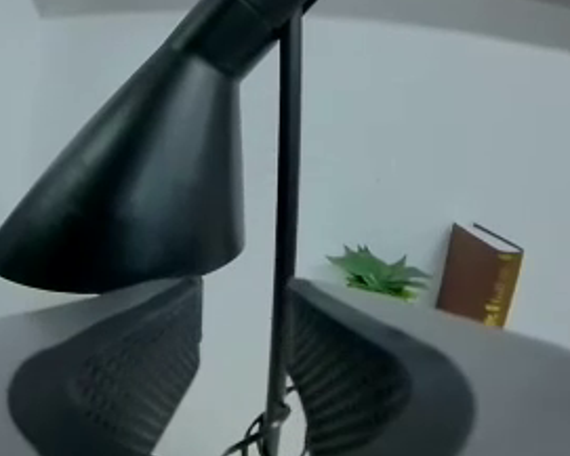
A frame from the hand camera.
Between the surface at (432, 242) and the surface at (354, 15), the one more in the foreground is the surface at (354, 15).
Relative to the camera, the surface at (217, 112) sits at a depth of thirteen centimetres.
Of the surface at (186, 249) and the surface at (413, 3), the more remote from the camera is the surface at (413, 3).
